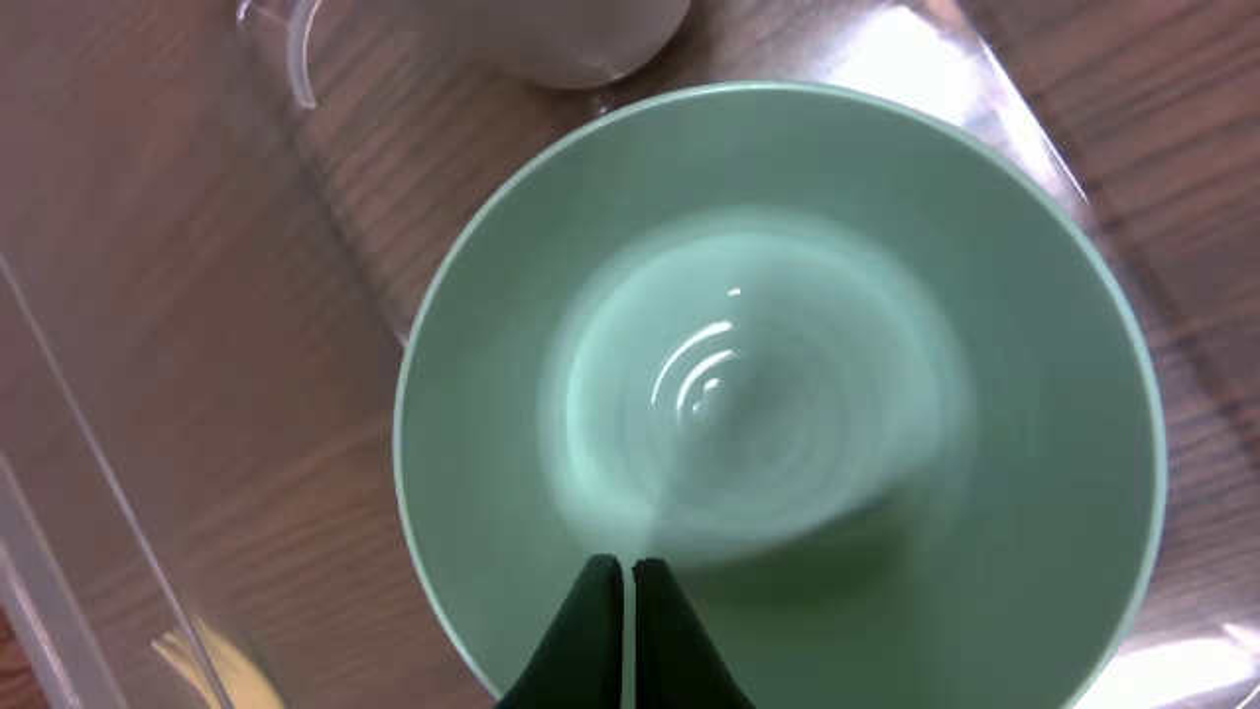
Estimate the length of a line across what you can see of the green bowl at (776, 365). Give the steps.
Actual span: about 12.2 cm
Opposite edges: (399, 391), (1156, 398)
Span in pixels = sqrt((1156 - 399)^2 + (398 - 391)^2) = 757 px
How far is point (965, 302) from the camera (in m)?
0.126
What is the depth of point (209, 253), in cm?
19.6
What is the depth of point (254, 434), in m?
0.197
